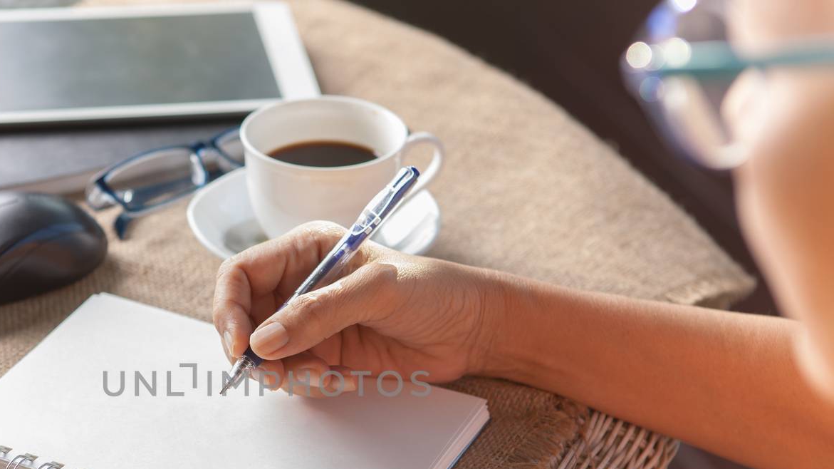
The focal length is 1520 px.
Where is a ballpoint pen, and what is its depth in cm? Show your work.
Location: (337, 256)
Edges: (221, 395), (415, 169)
Span in the image = sqrt((415 - 221)^2 + (395 - 169)^2) = 298 px
True span: about 12.8 cm
Distance = focal length * true span / span in the image = 1520 * 12.8 / 298 = 65.3 cm
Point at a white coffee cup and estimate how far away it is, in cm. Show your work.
Location: (325, 184)
Edges: (250, 176), (434, 137)
Span in the image = sqrt((434 - 250)^2 + (176 - 137)^2) = 188 px
True span: about 9.0 cm
Distance = focal length * true span / span in the image = 1520 * 9.0 / 188 = 72.8 cm
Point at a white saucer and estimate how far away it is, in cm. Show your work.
Location: (243, 230)
Edges: (186, 214), (439, 226)
Span in the image = sqrt((439 - 186)^2 + (226 - 214)^2) = 253 px
True span: about 12.6 cm
Distance = focal length * true span / span in the image = 1520 * 12.6 / 253 = 75.7 cm
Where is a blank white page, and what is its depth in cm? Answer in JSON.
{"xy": [221, 435], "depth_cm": 62.8}
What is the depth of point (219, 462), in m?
0.615
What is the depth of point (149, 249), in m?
0.748
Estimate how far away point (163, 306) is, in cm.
71.1
